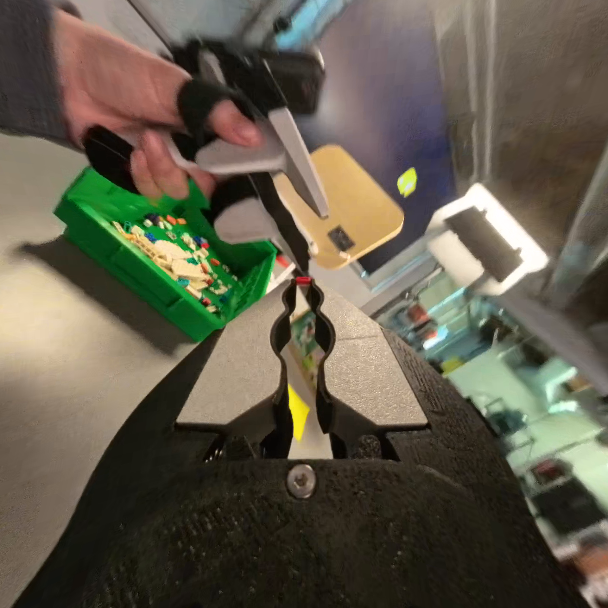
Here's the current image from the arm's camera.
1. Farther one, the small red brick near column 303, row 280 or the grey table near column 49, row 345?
Farther: the grey table
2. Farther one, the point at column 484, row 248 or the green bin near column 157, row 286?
Farther: the point at column 484, row 248
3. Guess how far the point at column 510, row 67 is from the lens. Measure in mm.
About 2448 mm from the camera.
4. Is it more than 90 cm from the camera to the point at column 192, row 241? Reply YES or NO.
NO.
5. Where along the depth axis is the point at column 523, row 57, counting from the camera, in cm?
230.4 cm from the camera.
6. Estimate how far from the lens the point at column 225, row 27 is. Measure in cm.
That's 200.6 cm.
